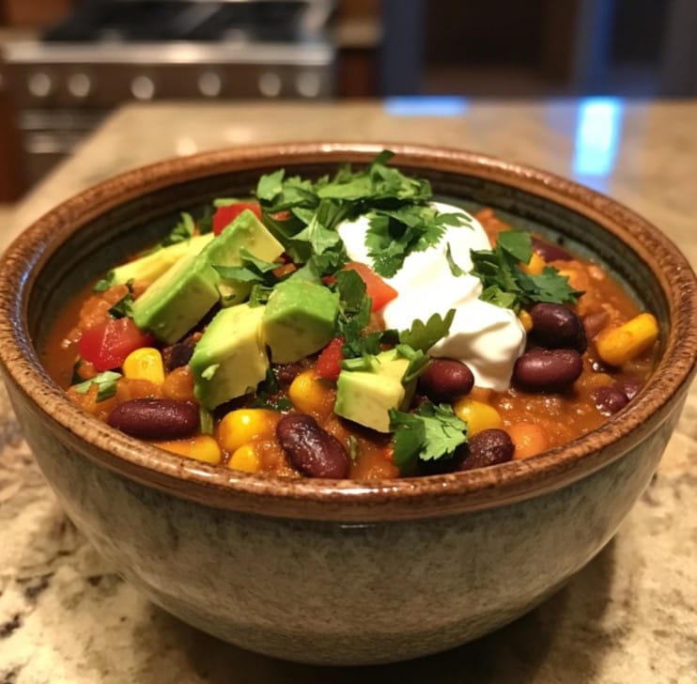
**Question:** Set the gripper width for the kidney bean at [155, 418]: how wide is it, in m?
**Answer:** 0.008 m

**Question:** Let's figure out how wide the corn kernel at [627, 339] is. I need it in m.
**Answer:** 0.007 m

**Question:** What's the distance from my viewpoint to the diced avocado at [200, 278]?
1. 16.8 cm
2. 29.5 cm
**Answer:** 2

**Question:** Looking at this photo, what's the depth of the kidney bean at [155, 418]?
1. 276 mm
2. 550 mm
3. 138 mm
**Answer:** 1

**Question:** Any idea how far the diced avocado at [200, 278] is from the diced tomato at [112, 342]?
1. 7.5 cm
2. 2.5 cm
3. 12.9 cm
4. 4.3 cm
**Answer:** 2

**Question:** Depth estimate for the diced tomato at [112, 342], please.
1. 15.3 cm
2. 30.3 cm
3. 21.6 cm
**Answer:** 2

